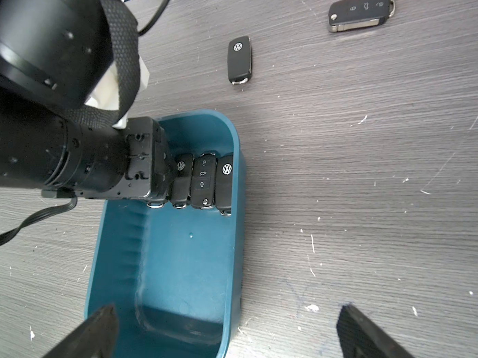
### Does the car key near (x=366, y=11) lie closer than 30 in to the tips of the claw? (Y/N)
Y.

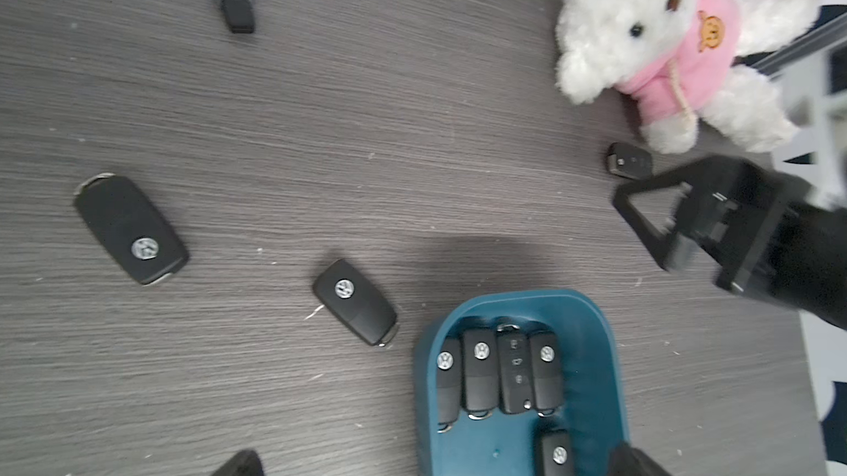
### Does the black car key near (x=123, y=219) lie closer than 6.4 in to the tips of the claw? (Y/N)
N.

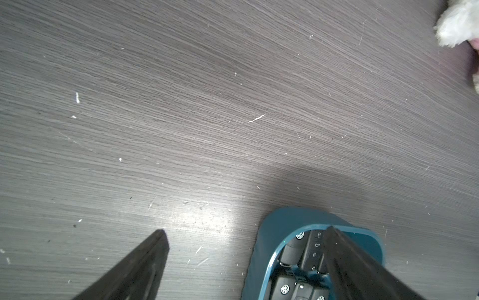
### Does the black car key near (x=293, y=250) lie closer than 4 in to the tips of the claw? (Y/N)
N.

